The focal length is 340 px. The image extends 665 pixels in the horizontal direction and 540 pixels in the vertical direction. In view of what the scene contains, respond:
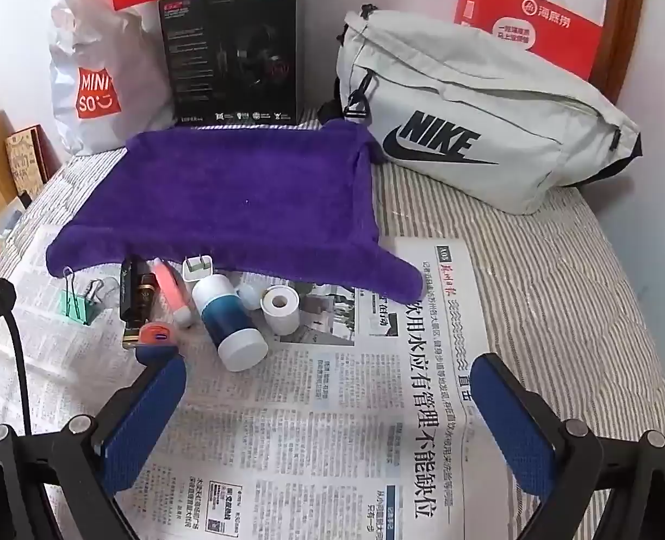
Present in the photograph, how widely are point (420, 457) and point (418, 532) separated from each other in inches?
2.26

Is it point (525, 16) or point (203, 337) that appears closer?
point (203, 337)

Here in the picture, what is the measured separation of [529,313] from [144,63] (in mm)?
601

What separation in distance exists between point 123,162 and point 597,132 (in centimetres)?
61.3

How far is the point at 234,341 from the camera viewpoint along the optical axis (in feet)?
0.735

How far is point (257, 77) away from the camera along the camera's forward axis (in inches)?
16.96

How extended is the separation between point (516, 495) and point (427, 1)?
25.02 inches

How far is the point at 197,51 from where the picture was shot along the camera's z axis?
0.391 metres

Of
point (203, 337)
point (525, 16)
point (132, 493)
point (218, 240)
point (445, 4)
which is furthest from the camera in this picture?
point (445, 4)

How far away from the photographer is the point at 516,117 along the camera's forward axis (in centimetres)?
30.4

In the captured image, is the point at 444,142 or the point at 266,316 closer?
the point at 266,316

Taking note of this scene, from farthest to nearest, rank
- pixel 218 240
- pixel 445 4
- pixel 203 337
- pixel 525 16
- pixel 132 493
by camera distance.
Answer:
1. pixel 445 4
2. pixel 525 16
3. pixel 218 240
4. pixel 203 337
5. pixel 132 493

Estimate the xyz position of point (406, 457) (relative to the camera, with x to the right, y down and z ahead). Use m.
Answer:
(0.052, 0.131, 0.203)

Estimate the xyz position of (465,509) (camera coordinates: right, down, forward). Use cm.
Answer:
(9.3, 16.9, 17.6)

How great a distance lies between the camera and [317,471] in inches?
7.71

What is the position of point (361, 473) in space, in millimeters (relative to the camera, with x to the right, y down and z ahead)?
(20, 139, 196)

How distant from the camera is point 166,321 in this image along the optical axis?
268 mm

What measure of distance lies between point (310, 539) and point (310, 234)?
0.270 metres

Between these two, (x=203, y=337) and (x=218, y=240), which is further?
(x=218, y=240)

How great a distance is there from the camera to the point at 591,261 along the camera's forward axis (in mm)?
336

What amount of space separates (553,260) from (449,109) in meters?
0.214

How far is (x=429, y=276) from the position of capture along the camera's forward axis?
30.3cm

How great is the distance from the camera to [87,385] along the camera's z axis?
214 mm
